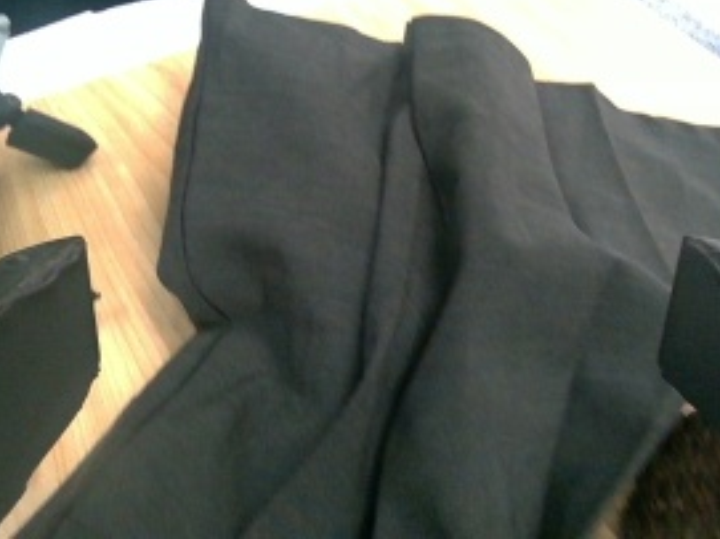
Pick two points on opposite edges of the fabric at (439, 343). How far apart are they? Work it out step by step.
Real span ≈ 18.9 cm
Endpoints: (163, 249), (671, 422)
Span in the image = √((671 - 163)² + (422 - 249)²) = 537 px
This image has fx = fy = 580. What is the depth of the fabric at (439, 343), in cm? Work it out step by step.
Depth = focal length · real span / span in the image = 580 · 18.9 / 537 = 20.4 cm
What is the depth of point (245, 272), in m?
0.223
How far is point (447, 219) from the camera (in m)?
0.208
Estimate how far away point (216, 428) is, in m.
0.195
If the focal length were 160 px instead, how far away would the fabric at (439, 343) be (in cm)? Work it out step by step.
Depth = focal length · real span / span in the image = 160 · 18.9 / 537 = 5.6 cm
